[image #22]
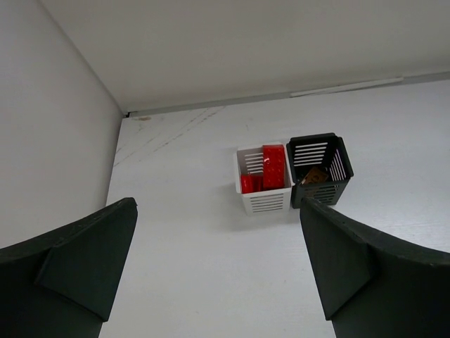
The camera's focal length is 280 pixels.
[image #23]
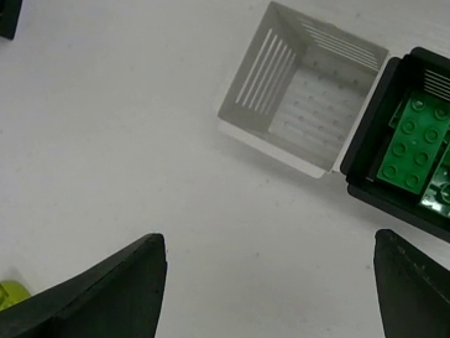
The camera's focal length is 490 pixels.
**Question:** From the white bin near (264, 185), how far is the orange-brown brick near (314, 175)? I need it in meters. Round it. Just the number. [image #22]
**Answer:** 0.12

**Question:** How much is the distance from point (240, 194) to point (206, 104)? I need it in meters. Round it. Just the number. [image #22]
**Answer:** 0.31

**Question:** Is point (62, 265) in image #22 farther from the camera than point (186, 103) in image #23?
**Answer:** no

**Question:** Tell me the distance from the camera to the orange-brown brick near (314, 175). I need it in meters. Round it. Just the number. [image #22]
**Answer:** 0.49

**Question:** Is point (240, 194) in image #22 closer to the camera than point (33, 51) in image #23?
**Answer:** yes

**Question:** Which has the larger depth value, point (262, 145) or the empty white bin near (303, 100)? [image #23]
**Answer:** empty white bin near (303, 100)

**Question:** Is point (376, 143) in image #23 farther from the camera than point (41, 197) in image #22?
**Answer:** no

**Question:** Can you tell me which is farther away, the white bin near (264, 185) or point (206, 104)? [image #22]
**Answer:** point (206, 104)

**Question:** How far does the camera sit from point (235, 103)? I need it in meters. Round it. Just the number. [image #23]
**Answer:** 0.30

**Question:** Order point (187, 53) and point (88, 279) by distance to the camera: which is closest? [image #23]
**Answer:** point (88, 279)

